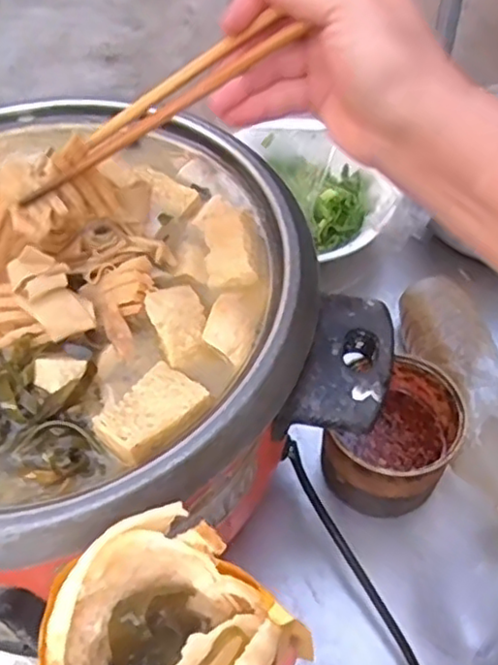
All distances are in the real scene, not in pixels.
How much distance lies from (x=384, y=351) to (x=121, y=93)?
79.70 inches

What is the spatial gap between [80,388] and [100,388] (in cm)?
1.1

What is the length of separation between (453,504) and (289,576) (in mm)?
147

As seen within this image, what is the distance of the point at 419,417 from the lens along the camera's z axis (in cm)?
54.2

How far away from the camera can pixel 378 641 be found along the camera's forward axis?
0.503 metres

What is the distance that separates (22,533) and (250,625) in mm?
112

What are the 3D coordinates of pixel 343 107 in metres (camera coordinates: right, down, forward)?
(0.042, -0.101, 0.295)

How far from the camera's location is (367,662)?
1.624 feet

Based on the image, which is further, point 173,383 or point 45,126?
point 45,126

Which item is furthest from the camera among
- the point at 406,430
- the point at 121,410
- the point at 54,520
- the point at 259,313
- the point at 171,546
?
the point at 406,430

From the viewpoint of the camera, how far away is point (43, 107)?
18.21 inches

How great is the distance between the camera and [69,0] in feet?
7.708

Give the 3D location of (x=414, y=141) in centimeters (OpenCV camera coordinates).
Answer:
(7.1, -8.2, 28.3)

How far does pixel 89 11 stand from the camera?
236.7cm

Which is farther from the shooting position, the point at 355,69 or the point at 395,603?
the point at 395,603

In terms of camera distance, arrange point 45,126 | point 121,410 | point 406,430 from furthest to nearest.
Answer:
point 406,430 > point 45,126 > point 121,410

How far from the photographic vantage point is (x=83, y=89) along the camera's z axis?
2.143 metres

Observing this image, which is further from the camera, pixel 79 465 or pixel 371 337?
pixel 371 337

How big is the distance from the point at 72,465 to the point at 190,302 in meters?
0.110

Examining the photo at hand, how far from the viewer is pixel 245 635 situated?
24.5cm

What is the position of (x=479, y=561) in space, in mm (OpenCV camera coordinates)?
(180, 180, 524)

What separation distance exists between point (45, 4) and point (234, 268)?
236.8cm

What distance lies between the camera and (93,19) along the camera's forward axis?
2.377 meters
